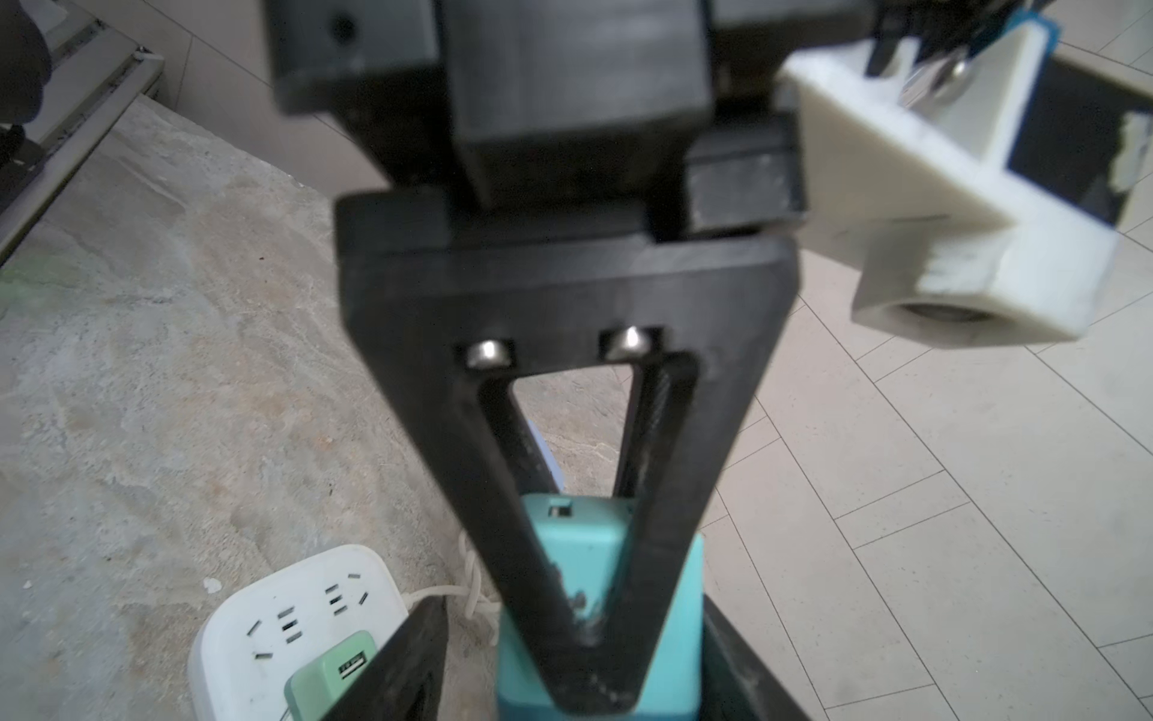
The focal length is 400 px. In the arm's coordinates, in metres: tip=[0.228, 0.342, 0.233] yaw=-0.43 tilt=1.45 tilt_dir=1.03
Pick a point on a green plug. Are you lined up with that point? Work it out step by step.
Green plug: pixel (322, 679)
Going straight down, the gripper lands: below the picture
Error right in the picture ≈ -0.004 m
Error up in the picture ≈ 0.027 m
Picture right, in the arm's axes = (cos(yaw), sin(yaw)) = (cos(-0.43), sin(-0.43)) = (0.909, -0.417)
Picture up, in the arm's axes = (-sin(yaw), cos(yaw)) = (0.417, 0.909)
Move = error right * picture right + error up * picture up = -0.004 * (0.909, -0.417) + 0.027 * (0.417, 0.909) = (0.008, 0.026) m
Target = tip + move = (0.228, 0.342) + (0.008, 0.026) = (0.236, 0.368) m
Length of the move = sqrt(0.008^2 + 0.026^2) = 0.027 m
Lined up (within 0.02 m)? 0.027 >= 0.02, so no
